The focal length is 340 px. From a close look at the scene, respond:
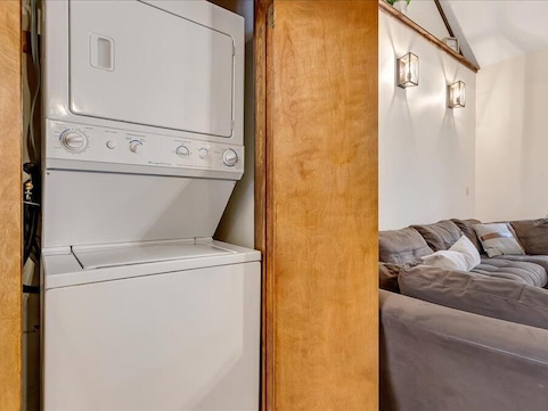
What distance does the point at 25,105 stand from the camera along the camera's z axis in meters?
1.05

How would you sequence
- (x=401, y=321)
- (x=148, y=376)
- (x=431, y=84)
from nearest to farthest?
(x=148, y=376), (x=401, y=321), (x=431, y=84)

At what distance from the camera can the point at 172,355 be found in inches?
35.3

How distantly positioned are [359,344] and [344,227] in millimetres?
416

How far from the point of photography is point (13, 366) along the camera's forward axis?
704mm

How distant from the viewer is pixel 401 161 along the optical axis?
137 inches

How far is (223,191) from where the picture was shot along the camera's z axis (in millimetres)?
1159

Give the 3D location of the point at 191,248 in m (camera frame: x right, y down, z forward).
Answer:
(-0.27, 0.14, 1.11)

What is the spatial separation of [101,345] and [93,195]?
0.40 meters

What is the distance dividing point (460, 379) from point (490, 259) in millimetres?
2687

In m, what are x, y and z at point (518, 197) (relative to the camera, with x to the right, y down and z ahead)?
(3.30, -0.11, 4.56)

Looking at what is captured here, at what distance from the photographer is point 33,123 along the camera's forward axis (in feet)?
3.38

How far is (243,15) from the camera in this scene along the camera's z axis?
48.3 inches

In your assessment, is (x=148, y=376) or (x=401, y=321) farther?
(x=401, y=321)

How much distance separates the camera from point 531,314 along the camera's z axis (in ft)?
3.67

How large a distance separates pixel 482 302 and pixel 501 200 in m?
4.23

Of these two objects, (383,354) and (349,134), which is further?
(383,354)

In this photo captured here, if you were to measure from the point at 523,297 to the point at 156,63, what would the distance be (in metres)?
1.39

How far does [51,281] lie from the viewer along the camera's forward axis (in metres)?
0.73

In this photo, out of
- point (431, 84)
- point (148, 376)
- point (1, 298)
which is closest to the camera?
point (1, 298)

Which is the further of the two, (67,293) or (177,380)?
(177,380)

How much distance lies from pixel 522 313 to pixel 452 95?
3747 mm

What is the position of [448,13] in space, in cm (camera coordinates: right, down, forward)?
(216, -238, 420)
